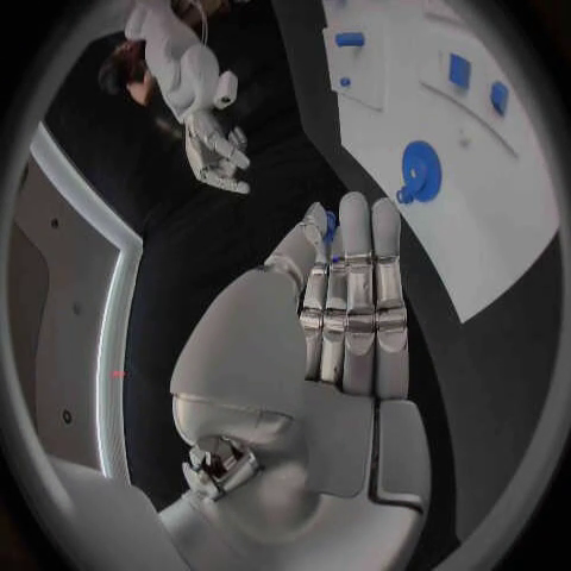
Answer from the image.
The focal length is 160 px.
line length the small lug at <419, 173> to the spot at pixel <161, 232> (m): 1.490
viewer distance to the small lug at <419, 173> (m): 0.130
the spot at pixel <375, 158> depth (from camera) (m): 0.222
